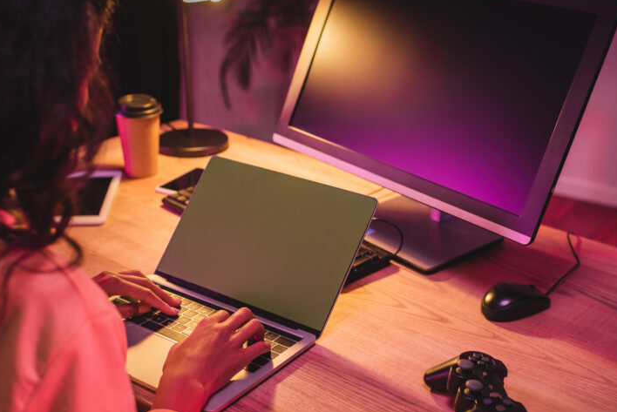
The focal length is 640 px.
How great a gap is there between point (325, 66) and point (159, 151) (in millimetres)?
500

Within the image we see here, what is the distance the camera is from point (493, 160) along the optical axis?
0.99 meters

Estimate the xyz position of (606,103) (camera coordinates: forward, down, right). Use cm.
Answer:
(317, -51, 148)

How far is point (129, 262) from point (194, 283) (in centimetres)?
16

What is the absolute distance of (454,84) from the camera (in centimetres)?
104

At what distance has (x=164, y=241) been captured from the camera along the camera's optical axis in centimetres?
114

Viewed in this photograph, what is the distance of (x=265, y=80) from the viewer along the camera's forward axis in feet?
11.7

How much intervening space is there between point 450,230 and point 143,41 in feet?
7.49

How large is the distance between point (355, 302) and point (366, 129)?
1.12ft

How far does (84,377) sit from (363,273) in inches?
22.9

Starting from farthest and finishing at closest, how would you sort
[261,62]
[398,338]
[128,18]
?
1. [261,62]
2. [128,18]
3. [398,338]

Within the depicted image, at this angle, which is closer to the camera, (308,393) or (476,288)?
(308,393)

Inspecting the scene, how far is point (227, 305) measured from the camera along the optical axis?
94 centimetres

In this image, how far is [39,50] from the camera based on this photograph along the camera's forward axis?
0.53 metres

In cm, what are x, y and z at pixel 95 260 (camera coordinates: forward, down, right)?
(106, 9, -35)

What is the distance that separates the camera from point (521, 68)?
0.96m

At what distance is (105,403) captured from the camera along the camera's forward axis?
0.54 m

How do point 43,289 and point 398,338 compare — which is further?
point 398,338

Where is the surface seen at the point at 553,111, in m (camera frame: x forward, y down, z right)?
(0.93, -0.14, 0.36)

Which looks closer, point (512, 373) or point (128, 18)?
point (512, 373)

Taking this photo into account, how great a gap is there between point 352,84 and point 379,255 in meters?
0.33

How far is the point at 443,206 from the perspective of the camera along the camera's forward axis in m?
1.05

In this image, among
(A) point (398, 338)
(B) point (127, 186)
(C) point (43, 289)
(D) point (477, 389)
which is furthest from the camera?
(B) point (127, 186)
